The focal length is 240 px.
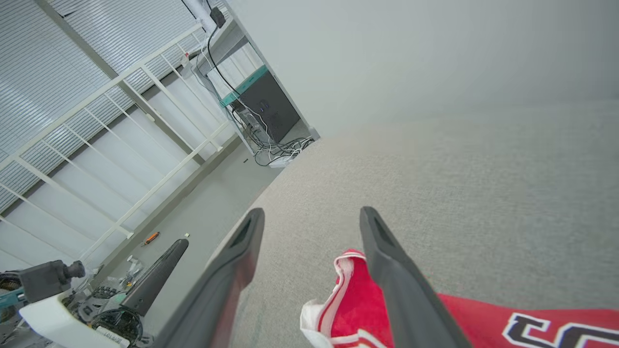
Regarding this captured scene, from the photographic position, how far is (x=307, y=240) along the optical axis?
0.36 m

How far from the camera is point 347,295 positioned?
0.734 ft

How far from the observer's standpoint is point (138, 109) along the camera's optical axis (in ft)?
6.00

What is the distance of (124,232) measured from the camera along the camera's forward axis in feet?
6.39

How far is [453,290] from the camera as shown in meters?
0.20

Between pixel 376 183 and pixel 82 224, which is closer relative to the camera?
pixel 376 183

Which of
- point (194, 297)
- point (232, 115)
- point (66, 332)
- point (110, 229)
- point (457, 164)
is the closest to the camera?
point (194, 297)

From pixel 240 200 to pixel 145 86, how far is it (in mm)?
1249

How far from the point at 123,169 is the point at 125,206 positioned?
0.32 m

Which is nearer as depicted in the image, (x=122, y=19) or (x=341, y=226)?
(x=341, y=226)

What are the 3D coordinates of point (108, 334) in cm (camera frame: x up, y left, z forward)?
(-14.0, 17.3, 19.6)

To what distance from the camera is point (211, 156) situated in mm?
2167

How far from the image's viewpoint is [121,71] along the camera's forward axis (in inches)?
67.17

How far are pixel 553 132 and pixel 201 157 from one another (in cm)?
226.2

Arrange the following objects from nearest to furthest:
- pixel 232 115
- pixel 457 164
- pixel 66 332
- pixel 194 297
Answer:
pixel 194 297, pixel 66 332, pixel 457 164, pixel 232 115

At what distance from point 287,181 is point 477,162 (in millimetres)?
372

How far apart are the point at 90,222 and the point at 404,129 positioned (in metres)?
2.40

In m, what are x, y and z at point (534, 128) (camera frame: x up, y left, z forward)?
(0.056, -0.283, 0.286)

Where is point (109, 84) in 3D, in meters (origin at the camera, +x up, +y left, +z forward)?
(0.639, 1.436, 1.669)

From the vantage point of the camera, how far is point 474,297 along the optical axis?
189 mm

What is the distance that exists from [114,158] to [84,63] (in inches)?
27.25

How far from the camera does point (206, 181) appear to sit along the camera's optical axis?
6.834 feet
